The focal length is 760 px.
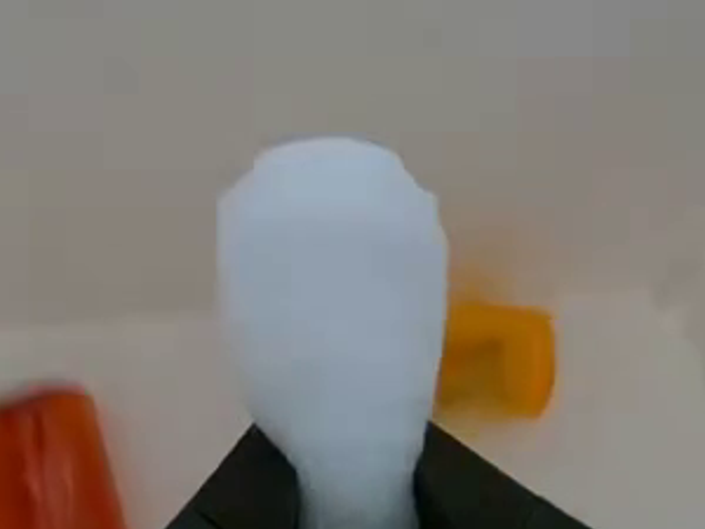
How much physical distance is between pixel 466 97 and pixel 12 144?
106 mm

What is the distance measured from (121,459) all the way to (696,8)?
196mm

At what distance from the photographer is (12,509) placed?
0.207 m

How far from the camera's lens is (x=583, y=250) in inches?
10.18

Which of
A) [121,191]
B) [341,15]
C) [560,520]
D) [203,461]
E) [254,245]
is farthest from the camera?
[203,461]

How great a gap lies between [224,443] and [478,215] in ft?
0.348

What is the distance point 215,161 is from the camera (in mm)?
188

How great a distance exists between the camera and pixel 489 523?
71mm

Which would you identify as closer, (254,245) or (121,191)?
(254,245)

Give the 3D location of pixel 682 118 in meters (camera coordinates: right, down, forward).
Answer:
(0.083, -0.037, 0.207)

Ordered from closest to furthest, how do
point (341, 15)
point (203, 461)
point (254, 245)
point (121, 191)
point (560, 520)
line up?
point (560, 520)
point (254, 245)
point (341, 15)
point (121, 191)
point (203, 461)

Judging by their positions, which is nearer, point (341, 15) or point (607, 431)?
point (341, 15)

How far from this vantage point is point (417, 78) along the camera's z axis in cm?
17.6

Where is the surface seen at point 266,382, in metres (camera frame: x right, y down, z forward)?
(-0.011, 0.014, 0.091)

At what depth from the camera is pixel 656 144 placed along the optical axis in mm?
216

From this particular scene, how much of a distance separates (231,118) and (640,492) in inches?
6.95

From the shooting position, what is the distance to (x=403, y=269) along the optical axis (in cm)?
9.4

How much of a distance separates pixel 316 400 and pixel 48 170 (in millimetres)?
122

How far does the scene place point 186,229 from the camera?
0.213m

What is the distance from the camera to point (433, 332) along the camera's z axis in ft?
0.317

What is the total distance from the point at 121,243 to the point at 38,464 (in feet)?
0.226

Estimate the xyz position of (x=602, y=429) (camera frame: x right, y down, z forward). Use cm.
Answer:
(8.1, 5.4, 25.9)

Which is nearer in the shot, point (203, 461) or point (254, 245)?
point (254, 245)
